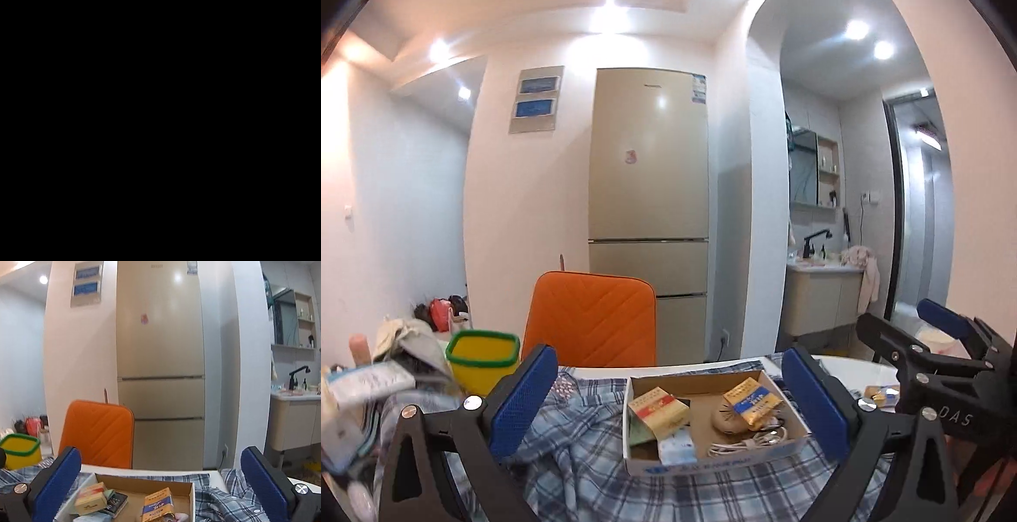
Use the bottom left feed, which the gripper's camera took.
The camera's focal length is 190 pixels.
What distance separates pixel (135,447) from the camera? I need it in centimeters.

116.3 cm.

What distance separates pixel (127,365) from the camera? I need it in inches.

43.4 in.

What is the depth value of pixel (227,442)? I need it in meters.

1.386 m.

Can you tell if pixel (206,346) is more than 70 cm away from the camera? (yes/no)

Yes.

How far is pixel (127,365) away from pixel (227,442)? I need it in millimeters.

942 mm.

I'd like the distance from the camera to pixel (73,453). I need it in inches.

3.9 in.

